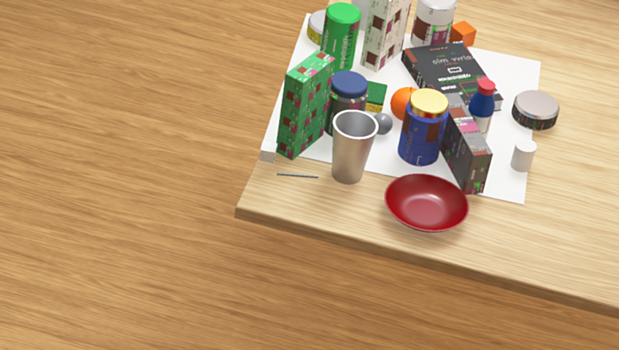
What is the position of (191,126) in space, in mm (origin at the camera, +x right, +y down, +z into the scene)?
(-292, -120, 3670)

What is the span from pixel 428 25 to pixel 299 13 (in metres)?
1.32

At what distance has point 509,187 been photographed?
2582 millimetres

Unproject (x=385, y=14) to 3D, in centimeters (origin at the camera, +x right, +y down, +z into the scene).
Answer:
(13.8, -29.3, 270.2)

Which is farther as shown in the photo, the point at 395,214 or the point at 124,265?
the point at 124,265

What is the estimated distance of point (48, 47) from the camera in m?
3.84

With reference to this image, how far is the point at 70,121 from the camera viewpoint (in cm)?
363.0

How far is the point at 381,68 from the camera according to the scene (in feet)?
9.17

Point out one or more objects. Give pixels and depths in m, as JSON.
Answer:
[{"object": "can", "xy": [341, 34], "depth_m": 2.707}, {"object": "box", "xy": [465, 148], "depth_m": 2.523}]

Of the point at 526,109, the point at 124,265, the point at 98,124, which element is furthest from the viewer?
the point at 98,124

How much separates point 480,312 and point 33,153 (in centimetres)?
112.1

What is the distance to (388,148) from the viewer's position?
2623 mm

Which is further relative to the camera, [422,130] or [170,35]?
[170,35]

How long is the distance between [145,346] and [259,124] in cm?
80.3

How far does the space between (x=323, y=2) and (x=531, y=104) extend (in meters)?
1.52

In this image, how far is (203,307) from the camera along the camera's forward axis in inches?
126.48

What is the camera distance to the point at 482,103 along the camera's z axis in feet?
8.43

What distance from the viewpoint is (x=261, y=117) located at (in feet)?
12.24
